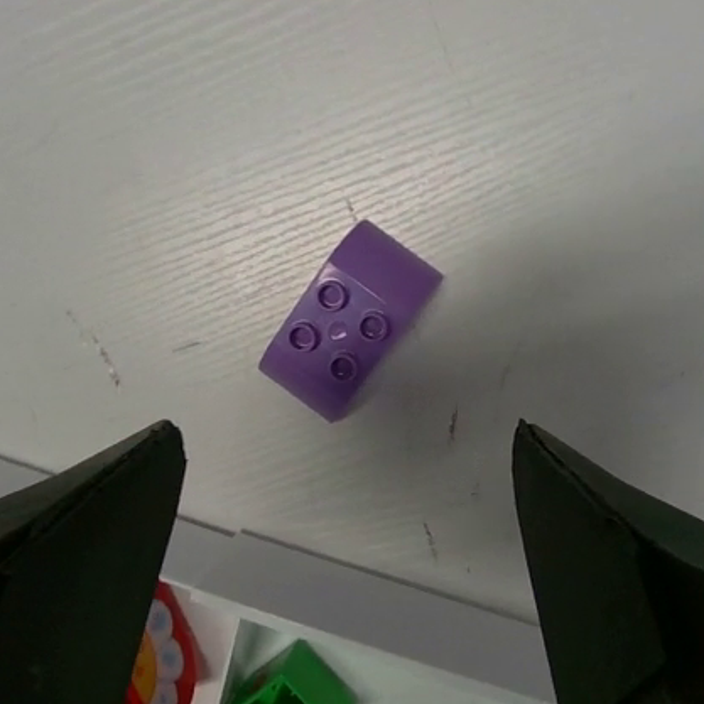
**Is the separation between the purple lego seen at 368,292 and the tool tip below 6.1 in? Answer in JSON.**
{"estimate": true}

